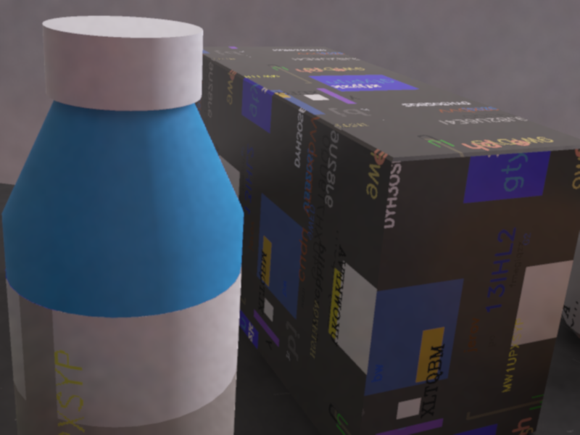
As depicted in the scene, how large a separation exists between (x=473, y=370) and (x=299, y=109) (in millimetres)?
90

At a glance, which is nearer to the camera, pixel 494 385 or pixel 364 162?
pixel 364 162

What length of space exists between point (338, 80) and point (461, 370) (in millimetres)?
110

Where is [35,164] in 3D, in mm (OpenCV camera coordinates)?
(-48, -10, 143)

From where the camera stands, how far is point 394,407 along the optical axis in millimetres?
208

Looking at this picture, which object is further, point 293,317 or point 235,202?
point 293,317

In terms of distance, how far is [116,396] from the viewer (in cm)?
14.7

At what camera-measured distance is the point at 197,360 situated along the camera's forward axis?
0.152 metres

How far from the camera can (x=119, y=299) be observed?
0.139m

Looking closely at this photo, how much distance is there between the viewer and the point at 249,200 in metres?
0.266

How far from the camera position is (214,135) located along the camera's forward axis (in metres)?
0.295

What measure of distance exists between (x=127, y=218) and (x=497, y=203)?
0.337 ft

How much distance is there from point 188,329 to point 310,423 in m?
0.101

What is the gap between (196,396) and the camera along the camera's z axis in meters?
0.155

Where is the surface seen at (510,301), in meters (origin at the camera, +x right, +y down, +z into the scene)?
(0.062, 0.023, 0.212)

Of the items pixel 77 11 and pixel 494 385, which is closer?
pixel 494 385

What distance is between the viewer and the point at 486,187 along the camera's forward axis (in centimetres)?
19.4
